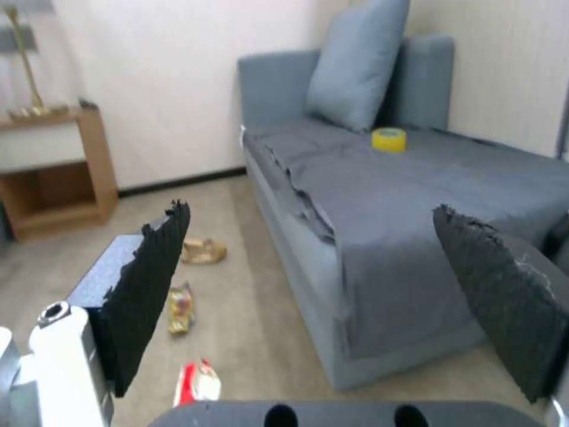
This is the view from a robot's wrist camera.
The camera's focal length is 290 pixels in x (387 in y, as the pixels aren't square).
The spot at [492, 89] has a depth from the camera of 102.6 centimetres.
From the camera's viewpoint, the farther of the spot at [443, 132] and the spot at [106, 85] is the spot at [106, 85].
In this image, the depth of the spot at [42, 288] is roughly 111.3 centimetres.
